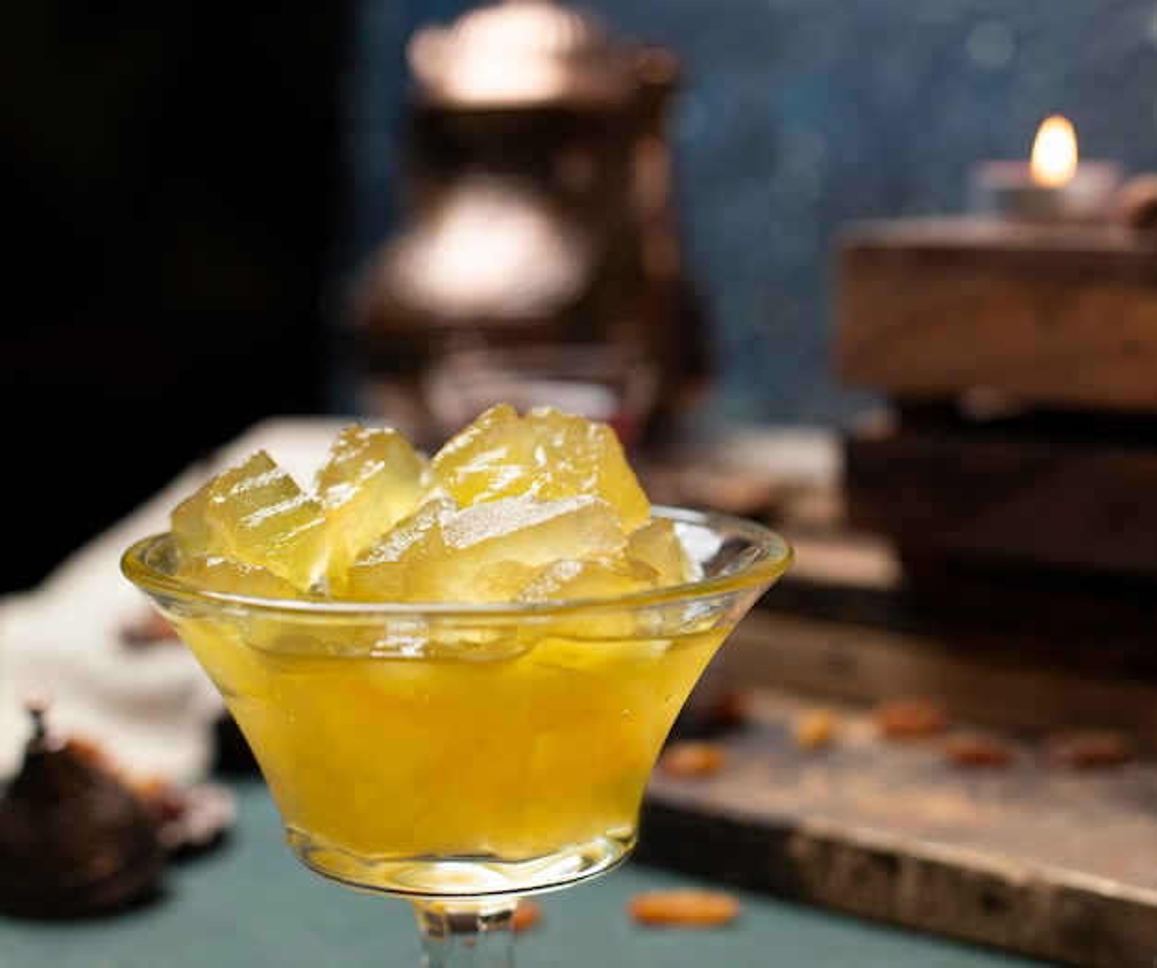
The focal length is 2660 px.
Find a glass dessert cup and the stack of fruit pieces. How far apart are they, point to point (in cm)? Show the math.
Glass dessert cup: at (466, 725), depth: about 37.0 cm
Stack of fruit pieces: at (435, 520), depth: about 37.9 cm
Offset across the image: about 2.9 cm
Depth offset = 37.9 - 37.0 = 0.9 cm
Total distance = sqrt(offset across the image^2 + depth offset^2) = sqrt(2.9^2 + 0.9^2) = 3.0 cm
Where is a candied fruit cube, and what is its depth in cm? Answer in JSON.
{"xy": [540, 460], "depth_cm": 40.8}
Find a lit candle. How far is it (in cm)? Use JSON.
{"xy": [1047, 181], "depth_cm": 64.7}
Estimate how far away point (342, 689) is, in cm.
37.0
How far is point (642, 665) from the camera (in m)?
0.375
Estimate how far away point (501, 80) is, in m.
0.821
